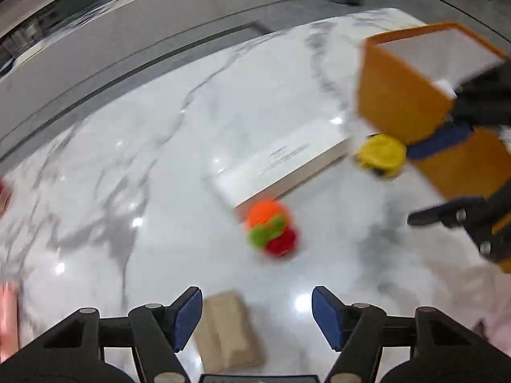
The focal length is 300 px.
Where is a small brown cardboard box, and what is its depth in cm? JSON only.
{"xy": [230, 333], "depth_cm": 21.3}
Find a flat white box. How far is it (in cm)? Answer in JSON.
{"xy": [282, 164], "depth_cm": 32.0}
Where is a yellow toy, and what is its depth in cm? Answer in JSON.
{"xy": [381, 154], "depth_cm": 32.4}
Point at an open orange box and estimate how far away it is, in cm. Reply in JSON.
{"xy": [411, 89], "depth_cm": 26.3}
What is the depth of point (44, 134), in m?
1.17
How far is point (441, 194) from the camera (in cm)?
30.5
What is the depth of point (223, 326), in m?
0.22
